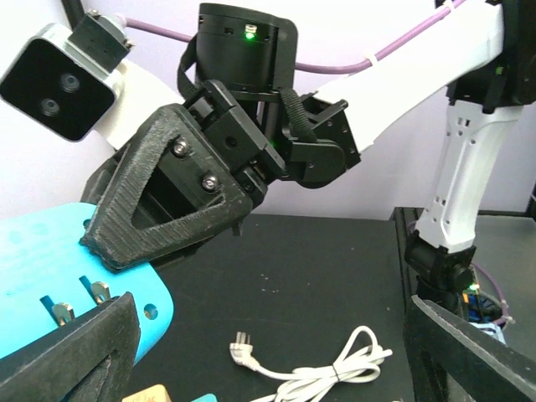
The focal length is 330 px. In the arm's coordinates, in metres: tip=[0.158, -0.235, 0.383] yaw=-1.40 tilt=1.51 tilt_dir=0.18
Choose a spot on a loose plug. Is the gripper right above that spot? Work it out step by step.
Loose plug: at (244, 353)
Where the gripper would land: below the picture
Gap right in the picture ≈ -0.081 m
Gap up in the picture ≈ 0.250 m
Picture right, in the arm's axes = (cos(yaw), sin(yaw)) = (cos(-1.40), sin(-1.40)) = (0.170, -0.985)
Picture up, in the arm's axes = (-sin(yaw), cos(yaw)) = (0.985, 0.170)
Move = gap right * picture right + gap up * picture up = -0.081 * (0.170, -0.985) + 0.250 * (0.985, 0.170) = (0.232, 0.122) m
Goal = tip + move = (0.158, -0.235) + (0.232, 0.122) = (0.390, -0.113) m
Length of the move = sqrt(0.232^2 + 0.122^2) = 0.262 m
Lined up (within 0.02 m)? 0.262 >= 0.02, so no
